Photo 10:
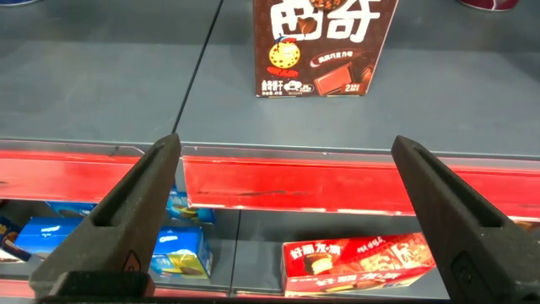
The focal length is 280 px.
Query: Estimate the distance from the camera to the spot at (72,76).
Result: The depth of the spot at (72,76) is 253 mm.
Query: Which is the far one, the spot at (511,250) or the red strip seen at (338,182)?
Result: Between the spot at (511,250) and the red strip seen at (338,182), the greater distance from the camera belongs to the red strip seen at (338,182).
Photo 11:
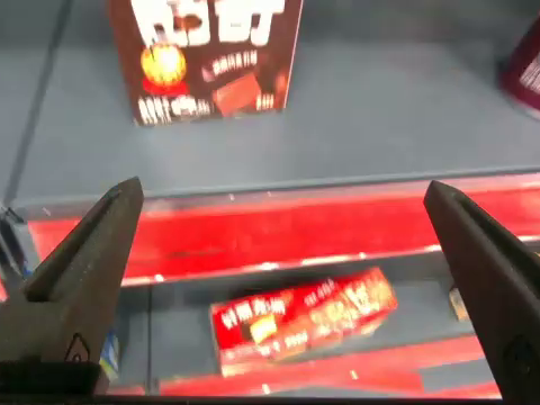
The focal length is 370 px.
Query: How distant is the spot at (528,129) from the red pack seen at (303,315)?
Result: The segment joining the red pack seen at (303,315) and the spot at (528,129) has a length of 333 mm.
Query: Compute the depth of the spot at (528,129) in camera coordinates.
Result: The picture puts the spot at (528,129) at a depth of 240 mm.
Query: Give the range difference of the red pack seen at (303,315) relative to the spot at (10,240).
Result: Along the optical axis, the red pack seen at (303,315) lies beyond the spot at (10,240) by 296 mm.
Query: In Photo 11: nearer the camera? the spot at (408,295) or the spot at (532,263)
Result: In the comparison between the spot at (408,295) and the spot at (532,263), the closer to the camera is the spot at (532,263).
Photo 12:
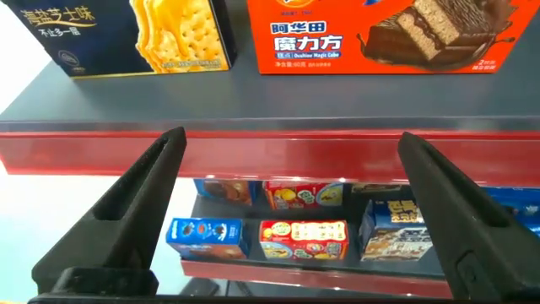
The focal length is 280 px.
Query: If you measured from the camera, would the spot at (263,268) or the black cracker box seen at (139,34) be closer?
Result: In this photo, of the spot at (263,268) and the black cracker box seen at (139,34), the one closer to the camera is the black cracker box seen at (139,34).
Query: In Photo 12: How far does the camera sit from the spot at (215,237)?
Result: The camera is separated from the spot at (215,237) by 471 mm.
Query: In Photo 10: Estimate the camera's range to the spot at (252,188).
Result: Measured from the camera, the spot at (252,188) is 207 mm away.
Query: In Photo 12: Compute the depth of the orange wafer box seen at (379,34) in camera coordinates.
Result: Seen from the camera, the orange wafer box seen at (379,34) lies at a depth of 198 mm.
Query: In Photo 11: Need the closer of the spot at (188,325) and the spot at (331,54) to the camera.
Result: Of the two, the spot at (188,325) and the spot at (331,54), the one nearest the camera is the spot at (331,54).
